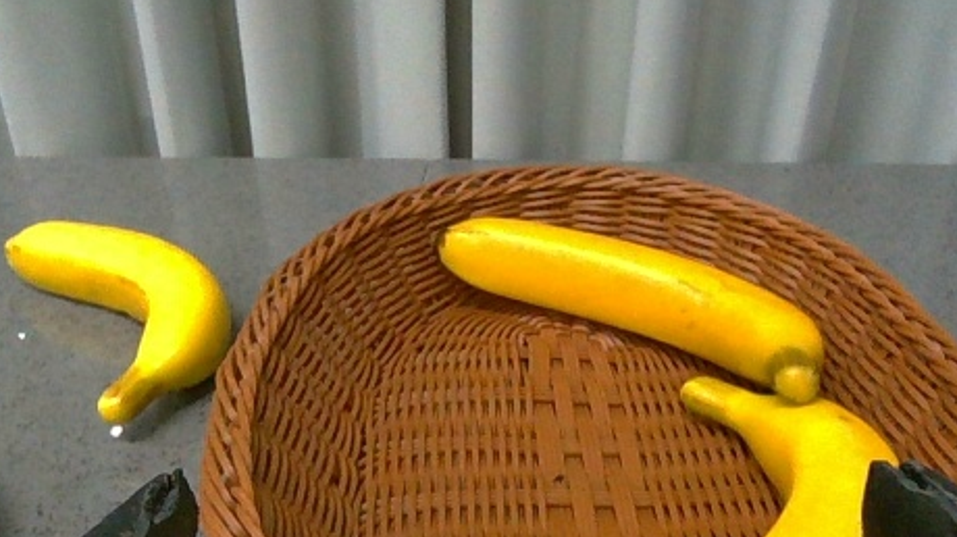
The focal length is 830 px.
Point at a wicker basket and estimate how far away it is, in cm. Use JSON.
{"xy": [467, 494], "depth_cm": 31.2}
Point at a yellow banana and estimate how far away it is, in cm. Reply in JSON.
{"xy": [666, 296], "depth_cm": 37.1}
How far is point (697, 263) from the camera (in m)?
0.384
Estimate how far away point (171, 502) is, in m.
0.092
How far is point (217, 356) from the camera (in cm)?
38.7
